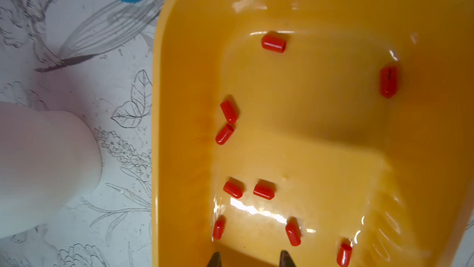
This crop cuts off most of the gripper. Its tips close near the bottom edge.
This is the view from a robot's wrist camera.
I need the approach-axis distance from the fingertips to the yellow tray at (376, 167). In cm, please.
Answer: ~6.6 centimeters.
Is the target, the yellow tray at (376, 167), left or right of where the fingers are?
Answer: Right.
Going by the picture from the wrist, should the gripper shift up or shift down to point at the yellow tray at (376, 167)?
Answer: Up.
